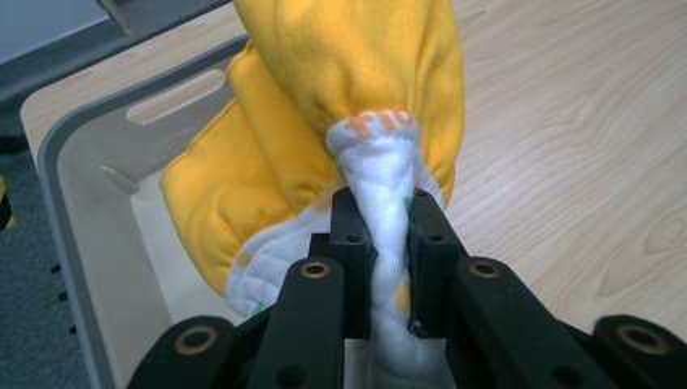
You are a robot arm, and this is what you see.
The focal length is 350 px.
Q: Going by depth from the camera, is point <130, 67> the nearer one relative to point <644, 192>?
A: No
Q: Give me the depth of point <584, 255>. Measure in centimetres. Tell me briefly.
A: 27.9 centimetres from the camera.
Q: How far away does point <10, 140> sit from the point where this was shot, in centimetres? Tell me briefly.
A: Maybe 103.8 centimetres.
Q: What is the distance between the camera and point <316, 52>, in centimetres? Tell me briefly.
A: Around 9.1 centimetres.
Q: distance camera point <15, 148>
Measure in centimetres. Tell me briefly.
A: Estimated at 105.1 centimetres.
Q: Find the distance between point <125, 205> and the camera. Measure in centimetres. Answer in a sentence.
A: That's 30.2 centimetres.
